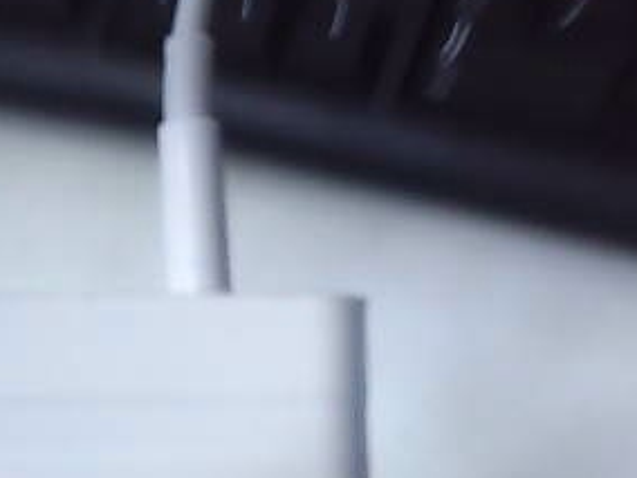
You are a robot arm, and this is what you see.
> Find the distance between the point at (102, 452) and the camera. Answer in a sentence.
The z-distance from the camera to the point at (102, 452) is 83 millimetres.
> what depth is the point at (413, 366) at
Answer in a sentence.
Along the camera's viewing axis, the point at (413, 366) is 210 millimetres out.
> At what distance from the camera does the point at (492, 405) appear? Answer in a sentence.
The camera sees the point at (492, 405) at a depth of 205 millimetres.
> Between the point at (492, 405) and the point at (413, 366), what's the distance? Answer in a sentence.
Going straight from the point at (492, 405) to the point at (413, 366) covers 17 millimetres.
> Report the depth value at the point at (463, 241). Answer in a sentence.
Measured from the camera, the point at (463, 241) is 218 millimetres away.
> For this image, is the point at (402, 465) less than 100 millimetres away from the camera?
no
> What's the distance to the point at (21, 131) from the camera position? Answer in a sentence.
The camera depth at the point at (21, 131) is 240 millimetres.
